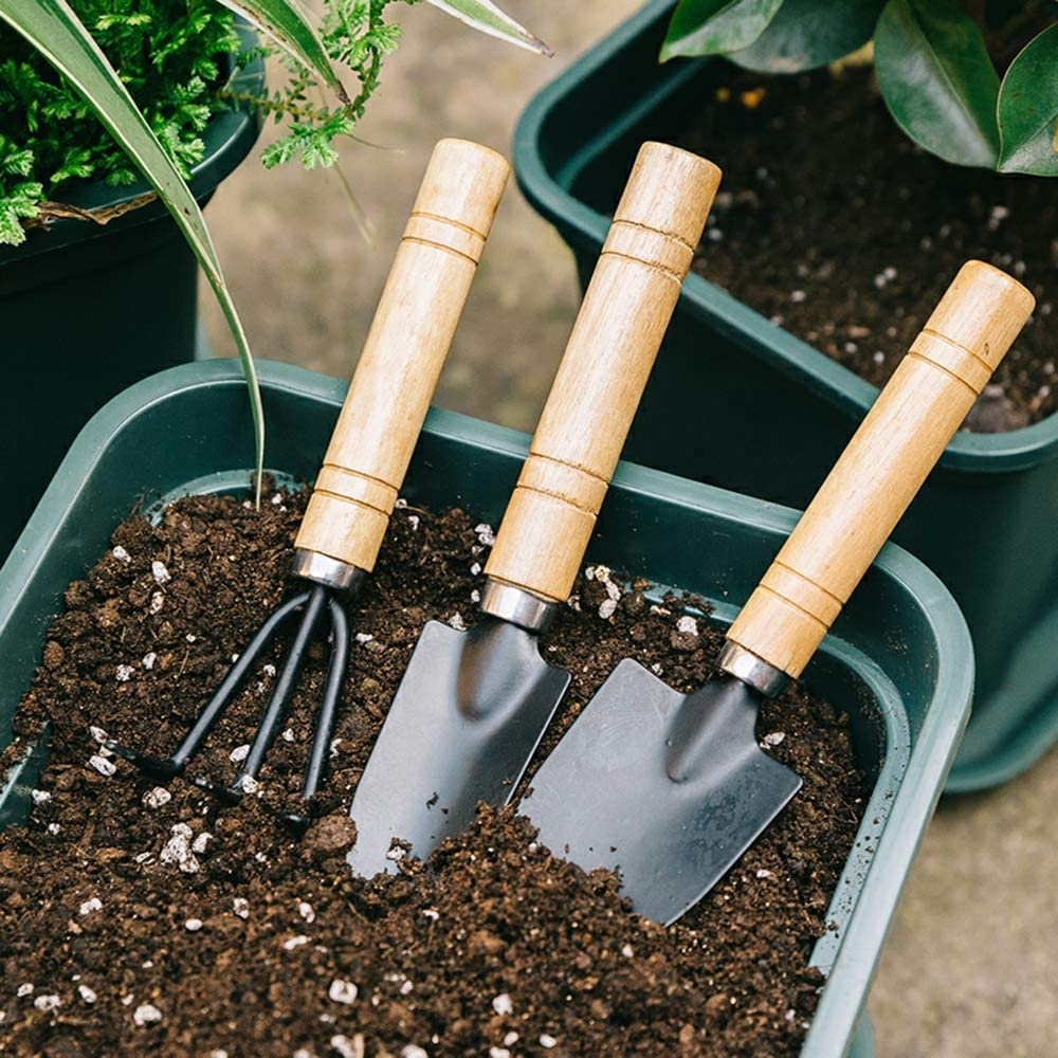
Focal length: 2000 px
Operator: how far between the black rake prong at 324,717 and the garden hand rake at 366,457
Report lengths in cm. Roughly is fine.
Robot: 6 centimetres.
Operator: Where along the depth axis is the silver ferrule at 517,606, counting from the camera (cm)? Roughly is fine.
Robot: 46 centimetres.
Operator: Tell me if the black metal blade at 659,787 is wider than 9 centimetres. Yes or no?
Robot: No.
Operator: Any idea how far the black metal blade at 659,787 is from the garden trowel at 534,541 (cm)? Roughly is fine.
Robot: 6 centimetres.
